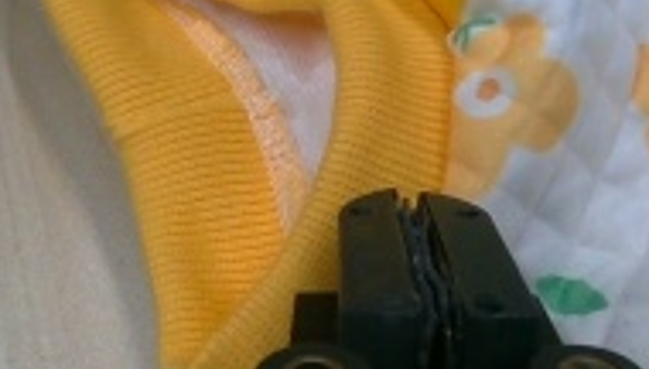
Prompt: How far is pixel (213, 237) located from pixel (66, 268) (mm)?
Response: 52

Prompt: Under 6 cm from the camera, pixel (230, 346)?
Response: no

